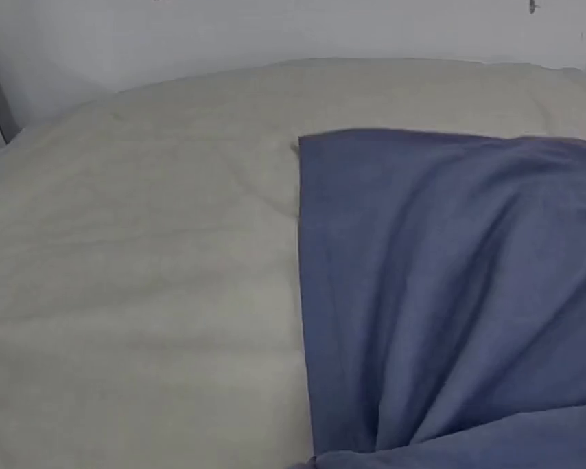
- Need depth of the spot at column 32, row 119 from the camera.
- 112.2 cm.
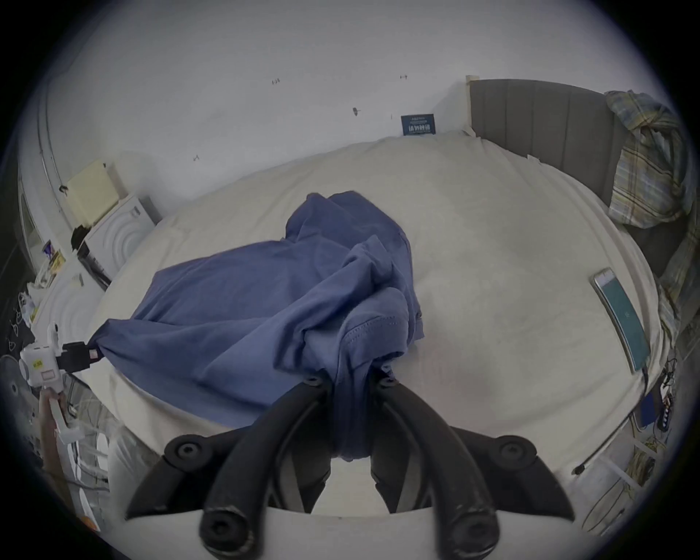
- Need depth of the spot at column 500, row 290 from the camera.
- 20.0 cm.
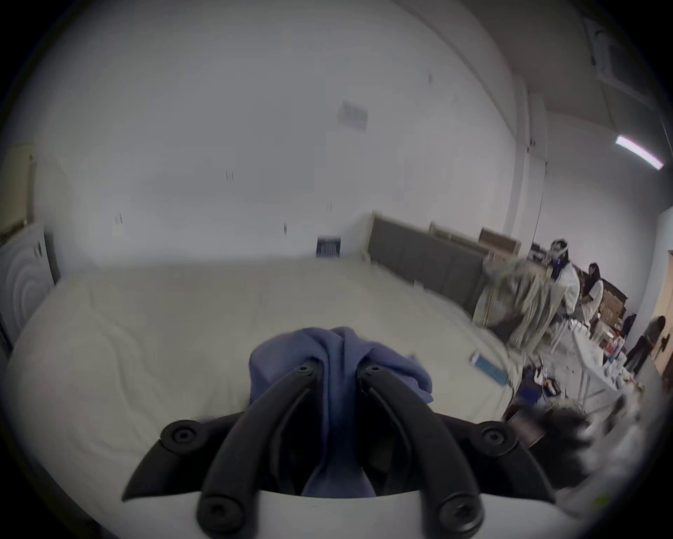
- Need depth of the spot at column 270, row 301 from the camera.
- 68.1 cm.
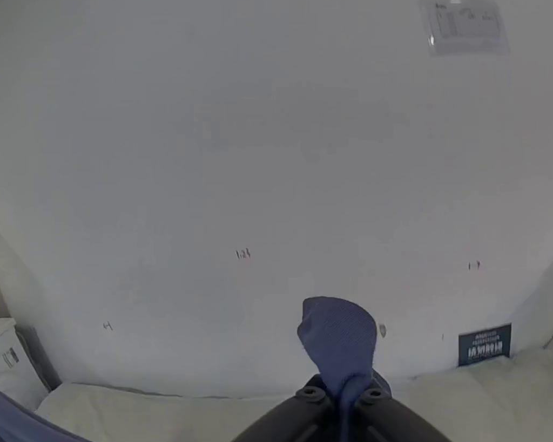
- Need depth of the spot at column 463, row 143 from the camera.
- 63.0 cm.
